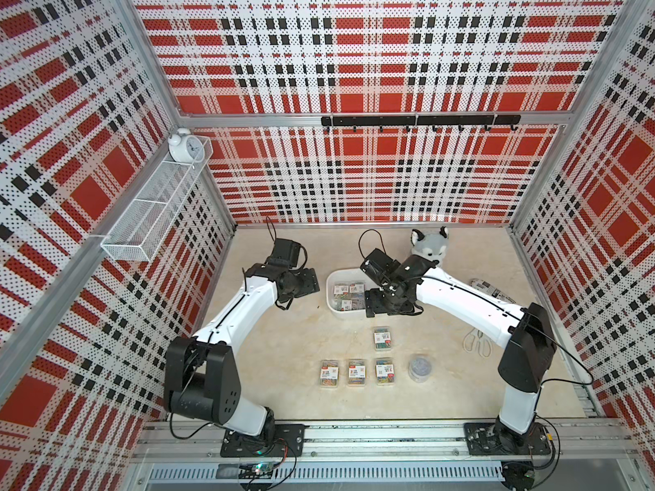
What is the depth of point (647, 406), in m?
0.71
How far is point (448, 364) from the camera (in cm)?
87.9
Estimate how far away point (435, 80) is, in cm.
84.9
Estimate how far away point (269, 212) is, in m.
1.24
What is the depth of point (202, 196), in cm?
108.0
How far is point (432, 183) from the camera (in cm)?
115.3
